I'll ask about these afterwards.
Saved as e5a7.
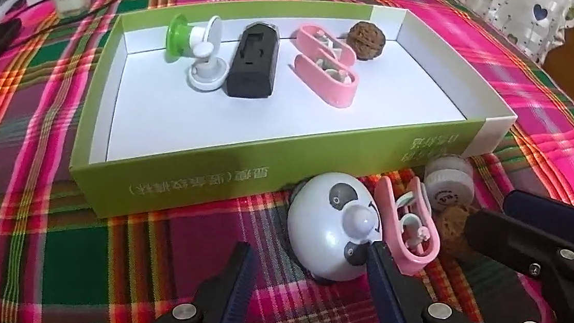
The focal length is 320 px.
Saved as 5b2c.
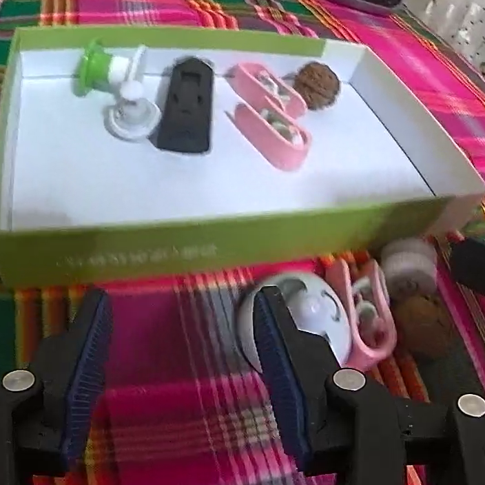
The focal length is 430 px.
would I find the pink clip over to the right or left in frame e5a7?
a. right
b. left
a.

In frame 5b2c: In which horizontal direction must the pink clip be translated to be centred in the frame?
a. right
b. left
b.

